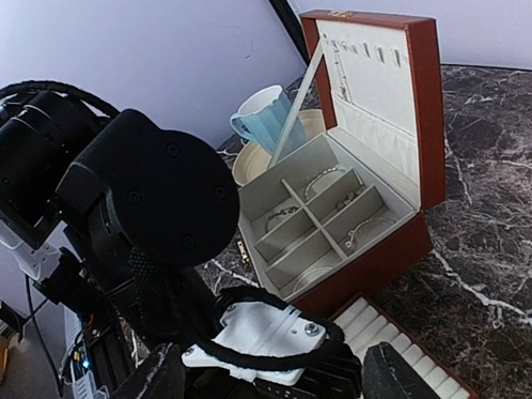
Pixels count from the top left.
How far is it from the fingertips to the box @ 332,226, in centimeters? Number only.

32.4

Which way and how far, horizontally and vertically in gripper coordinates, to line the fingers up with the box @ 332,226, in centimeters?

6.7 to the right and 14.1 down

